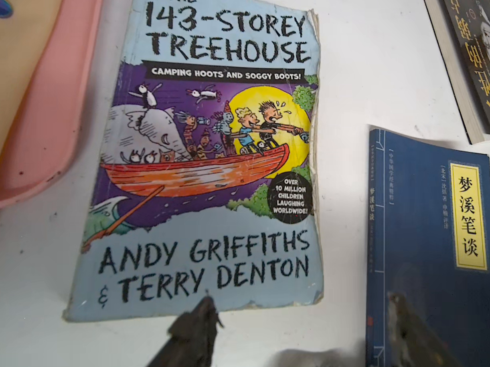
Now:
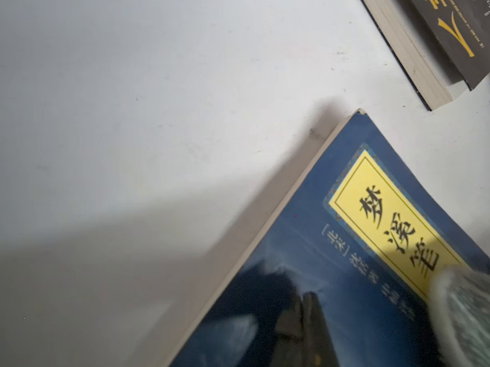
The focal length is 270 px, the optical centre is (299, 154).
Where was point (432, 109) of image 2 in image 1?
[472, 143]
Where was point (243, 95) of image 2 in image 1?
[394, 100]
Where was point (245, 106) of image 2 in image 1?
[394, 104]
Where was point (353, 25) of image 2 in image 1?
[442, 89]
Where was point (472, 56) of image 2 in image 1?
out of view
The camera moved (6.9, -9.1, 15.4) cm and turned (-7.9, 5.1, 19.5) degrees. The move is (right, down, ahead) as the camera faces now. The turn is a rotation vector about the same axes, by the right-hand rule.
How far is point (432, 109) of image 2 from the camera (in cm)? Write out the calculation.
Match in image 1: (472, 143)
Lens distortion: small
Without the rotation = (472, 143) rotated by (7.9, -5.1, -19.5) degrees = (425, 55)
Parallax in y = 55 - 109 = -54 px
Pixels from centre = 55 - 154 = -99 px
Depth = (focal length * move down - pixels from centre * move ahead) / parallax = (270 * (-9.1) - (-99) * 15.4) / (-54) = (-2457 - (-1524.6)) / (-54) = -932.4 / (-54) = 17.3 cm
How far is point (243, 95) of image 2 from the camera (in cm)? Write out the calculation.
Match in image 1: (394, 100)
Lens distortion: small
Without the rotation = (394, 100) rotated by (7.9, -5.1, -19.5) degrees = (342, 37)
Parallax in x = 342 - 243 = 99 px
Pixels from centre = 342 - 299 = 43 px
Depth = (focal length * move right - pixels from centre * move ahead) / parallax = (270 * 6.9 - 43 * 15.4) / 99 = (1863 - 662.2) / 99 = 1200.8 / 99 = 12.1 cm
